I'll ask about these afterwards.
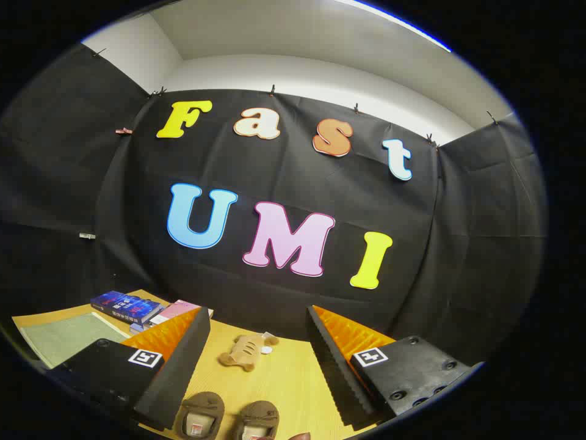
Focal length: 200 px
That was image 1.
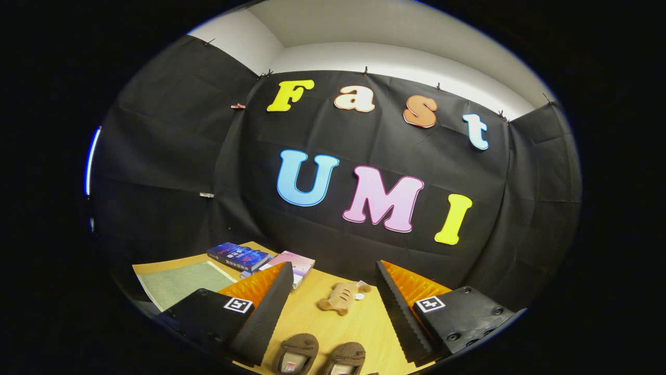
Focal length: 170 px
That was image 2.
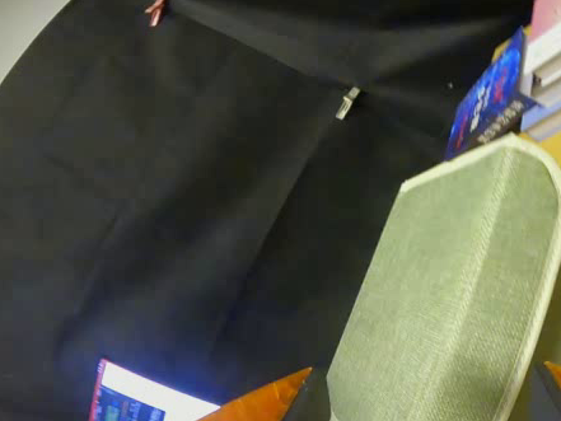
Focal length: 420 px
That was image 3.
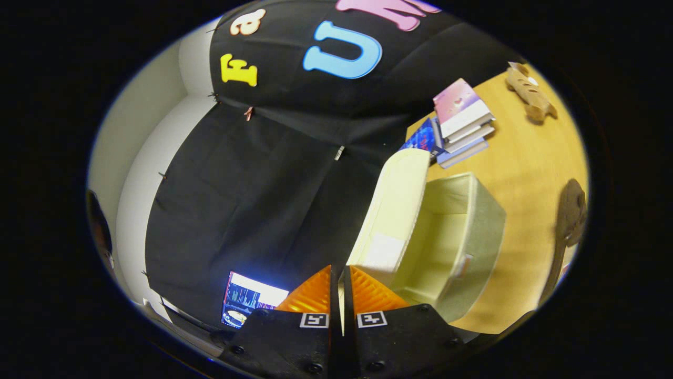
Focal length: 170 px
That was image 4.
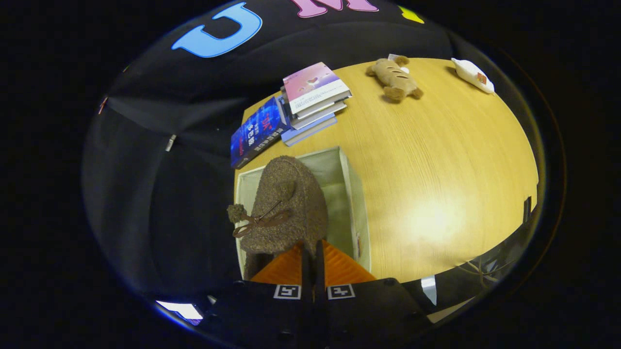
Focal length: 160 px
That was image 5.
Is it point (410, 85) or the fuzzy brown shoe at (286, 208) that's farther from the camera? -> Point (410, 85)
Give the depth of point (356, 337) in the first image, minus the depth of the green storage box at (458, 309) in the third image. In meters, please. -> -0.118 m
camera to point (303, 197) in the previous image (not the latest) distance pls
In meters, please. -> 0.989 m
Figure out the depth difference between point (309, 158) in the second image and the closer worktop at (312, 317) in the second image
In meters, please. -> 0.507 m
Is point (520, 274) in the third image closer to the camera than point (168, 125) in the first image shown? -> Yes
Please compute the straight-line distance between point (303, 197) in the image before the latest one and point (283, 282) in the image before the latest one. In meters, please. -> 0.581 m
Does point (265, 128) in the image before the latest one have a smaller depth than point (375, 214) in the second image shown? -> No
